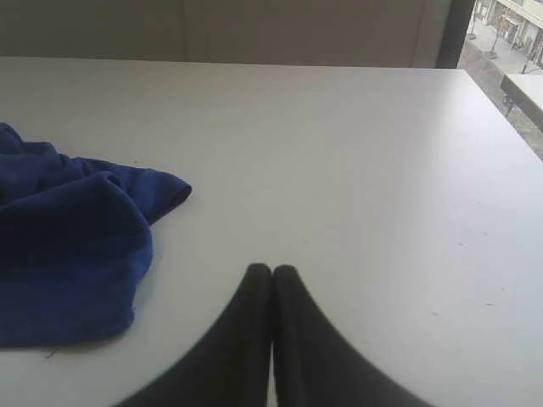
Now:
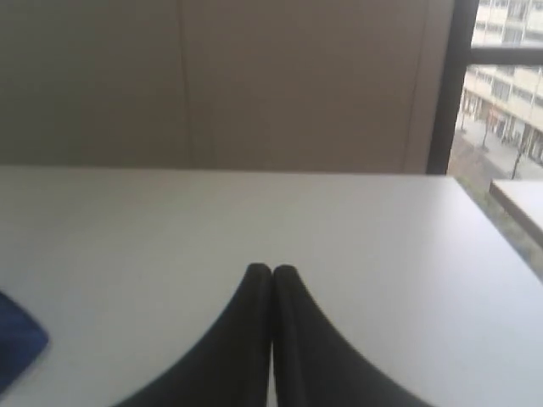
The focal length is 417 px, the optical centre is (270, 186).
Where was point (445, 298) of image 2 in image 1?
[449, 192]
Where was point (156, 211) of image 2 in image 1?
[148, 106]
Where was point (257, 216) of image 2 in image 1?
[256, 113]
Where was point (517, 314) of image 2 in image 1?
[523, 207]
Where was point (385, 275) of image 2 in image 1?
[389, 170]
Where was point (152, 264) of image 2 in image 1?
[146, 159]
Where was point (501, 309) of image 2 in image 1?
[506, 202]
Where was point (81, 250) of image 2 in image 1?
[71, 144]
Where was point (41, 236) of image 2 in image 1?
[28, 130]
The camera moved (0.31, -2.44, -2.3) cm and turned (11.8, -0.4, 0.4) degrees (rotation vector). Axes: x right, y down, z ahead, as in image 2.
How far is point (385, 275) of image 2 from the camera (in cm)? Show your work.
Same point in image 1: (389, 170)
Lens distortion: small
Without the rotation = (389, 170) rotated by (-11.8, 0.4, -0.4) degrees = (394, 256)
Shift in y = 256 - 275 = -19 px
Pixels from centre = 256 - 186 = 70 px
Depth = (focal length * move down - pixels from centre * move ahead) / shift = (417 * (-2.44) - 70 * (-2.3)) / (-19) = (-1017.48 - (-161)) / (-19) = -856.48 / (-19) = 45.1 cm
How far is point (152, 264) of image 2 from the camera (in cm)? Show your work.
Same point in image 1: (146, 159)
Lens distortion: small
Without the rotation = (146, 159) rotated by (-11.8, 0.4, -0.4) degrees = (148, 246)
Shift in y = 246 - 264 = -18 px
Pixels from centre = 246 - 186 = 60 px
Depth = (focal length * move down - pixels from centre * move ahead) / shift = (417 * (-2.44) - 60 * (-2.3)) / (-18) = (-1017.48 - (-138)) / (-18) = -879.48 / (-18) = 48.9 cm
